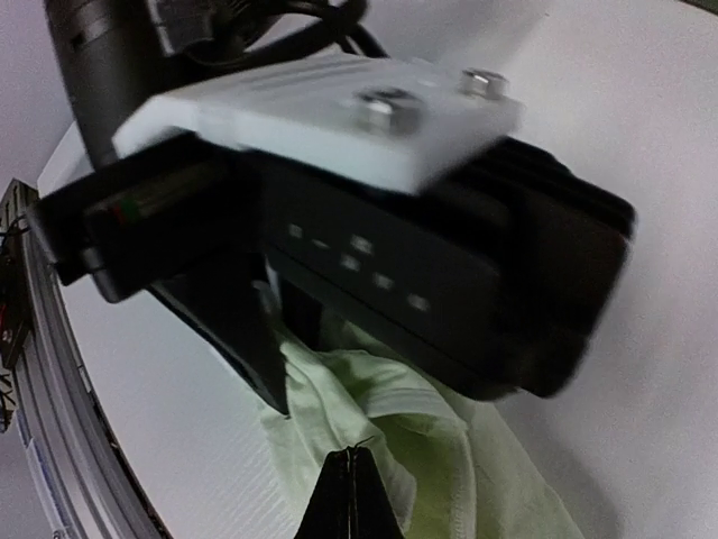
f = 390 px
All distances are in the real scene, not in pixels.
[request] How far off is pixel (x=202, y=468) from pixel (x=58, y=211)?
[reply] Just about 6.0 in.
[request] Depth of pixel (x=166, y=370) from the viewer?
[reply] Roughly 7.6 in from the viewpoint.
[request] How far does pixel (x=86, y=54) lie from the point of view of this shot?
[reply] The camera is 2.9 in from pixel (x=86, y=54).
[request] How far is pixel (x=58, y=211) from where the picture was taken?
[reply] 2.4 in or so.
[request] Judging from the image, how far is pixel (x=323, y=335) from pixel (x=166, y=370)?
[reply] Approximately 4.3 in.
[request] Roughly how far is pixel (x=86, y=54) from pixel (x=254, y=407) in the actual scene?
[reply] My estimate is 5.9 in.
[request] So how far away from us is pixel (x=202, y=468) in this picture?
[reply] It's 6.5 in away.
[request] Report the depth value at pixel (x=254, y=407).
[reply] Around 6.4 in.
